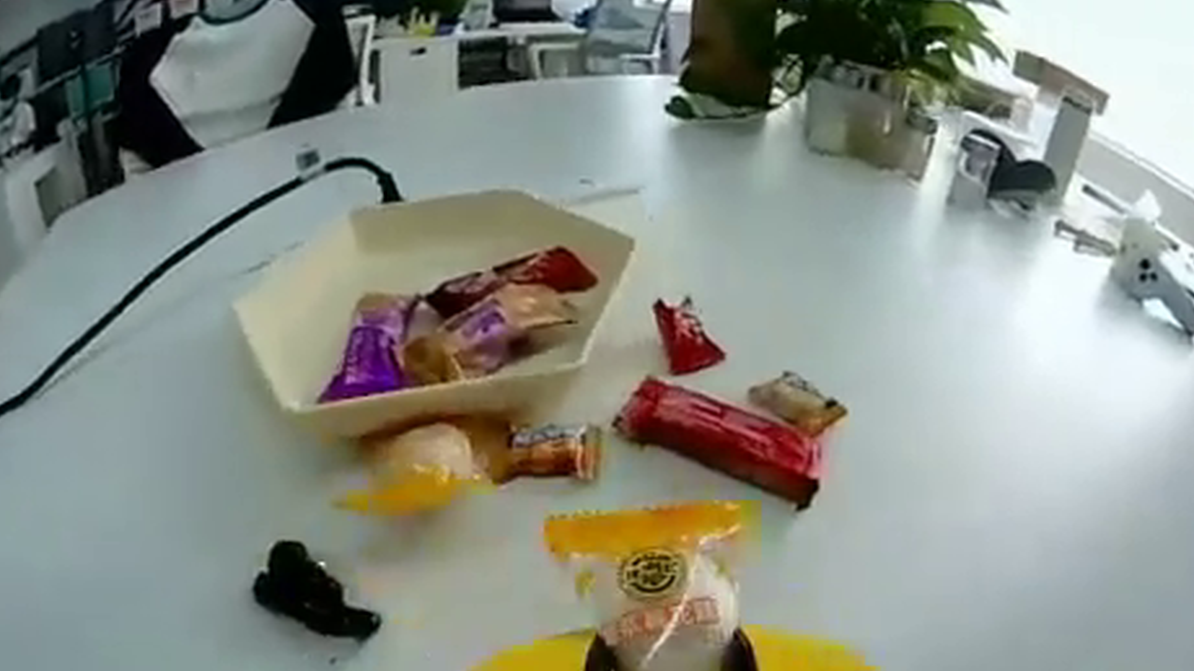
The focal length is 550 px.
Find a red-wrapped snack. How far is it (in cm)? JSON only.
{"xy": [723, 436], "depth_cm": 20.8}
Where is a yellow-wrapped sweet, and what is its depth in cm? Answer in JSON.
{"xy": [648, 566], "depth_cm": 11.0}
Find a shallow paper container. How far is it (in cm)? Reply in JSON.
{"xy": [407, 247], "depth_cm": 30.7}
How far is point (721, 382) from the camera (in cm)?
25.6
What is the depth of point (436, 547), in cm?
16.8
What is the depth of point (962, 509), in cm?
20.8
